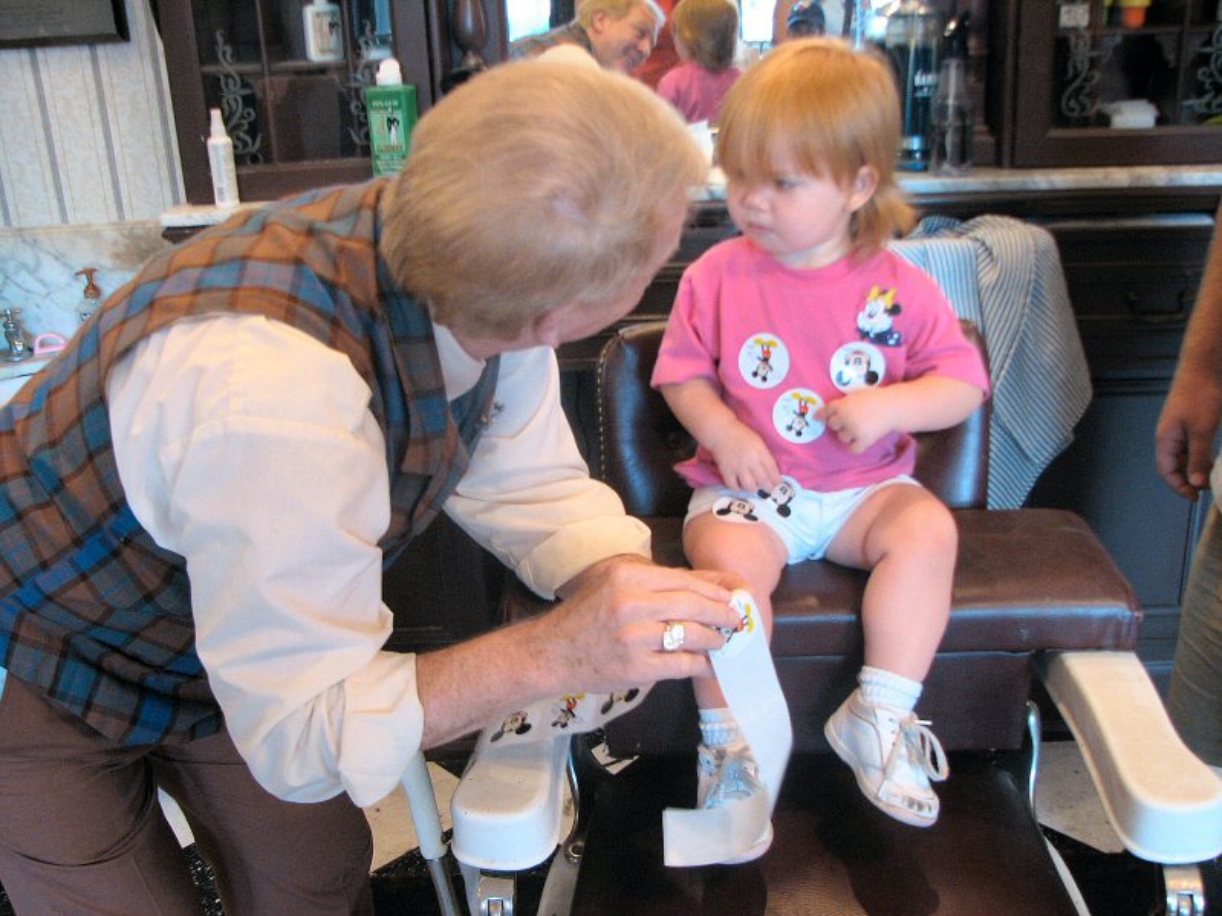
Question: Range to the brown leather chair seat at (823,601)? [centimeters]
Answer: 168.4 centimeters

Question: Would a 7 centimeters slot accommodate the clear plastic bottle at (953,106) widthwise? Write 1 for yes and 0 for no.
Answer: 1

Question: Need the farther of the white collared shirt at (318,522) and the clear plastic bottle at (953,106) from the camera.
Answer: the clear plastic bottle

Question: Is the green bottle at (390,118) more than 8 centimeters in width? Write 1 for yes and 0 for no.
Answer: 0

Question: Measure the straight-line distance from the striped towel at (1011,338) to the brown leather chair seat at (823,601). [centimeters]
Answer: 64.3 centimeters

